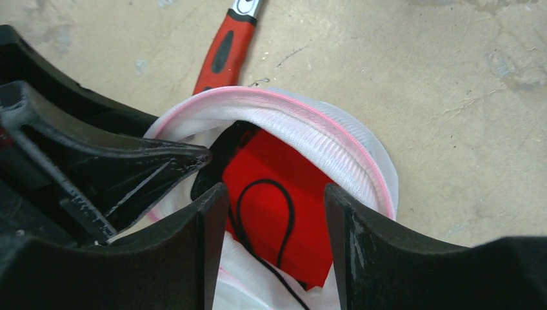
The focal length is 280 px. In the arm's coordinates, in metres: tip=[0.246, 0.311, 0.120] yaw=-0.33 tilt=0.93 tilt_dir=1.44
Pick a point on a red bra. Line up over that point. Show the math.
Red bra: pixel (303, 168)
Going straight down, the gripper lands at: (301, 179)
Error right in the image ≈ 0.002 m
Error up in the image ≈ 0.009 m
Image right, in the arm's axes = (cos(yaw), sin(yaw)) = (cos(-0.33), sin(-0.33)) = (0.946, -0.324)
Image up, in the arm's axes = (-sin(yaw), cos(yaw)) = (0.324, 0.946)
Move = error right × image right + error up × image up = 0.002 × (0.946, -0.324) + 0.009 × (0.324, 0.946) = (0.005, 0.008) m
Goal = tip + move = (0.246, 0.311) + (0.005, 0.008) = (0.251, 0.319) m
Distance to move = √(0.005² + 0.008²) = 0.009 m
Lined up before the move (within 0.02 m)? 0.009 < 0.02, so yes
